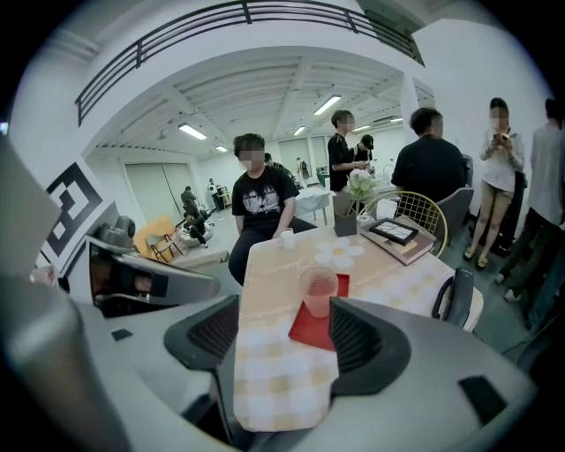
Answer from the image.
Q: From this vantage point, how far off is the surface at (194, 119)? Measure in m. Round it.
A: 1.99
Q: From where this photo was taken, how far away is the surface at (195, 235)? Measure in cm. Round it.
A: 262
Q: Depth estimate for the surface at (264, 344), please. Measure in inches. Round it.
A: 9
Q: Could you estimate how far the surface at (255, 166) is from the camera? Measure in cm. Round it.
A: 86
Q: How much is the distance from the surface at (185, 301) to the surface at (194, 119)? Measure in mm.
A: 3489
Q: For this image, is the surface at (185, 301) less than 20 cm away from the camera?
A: yep
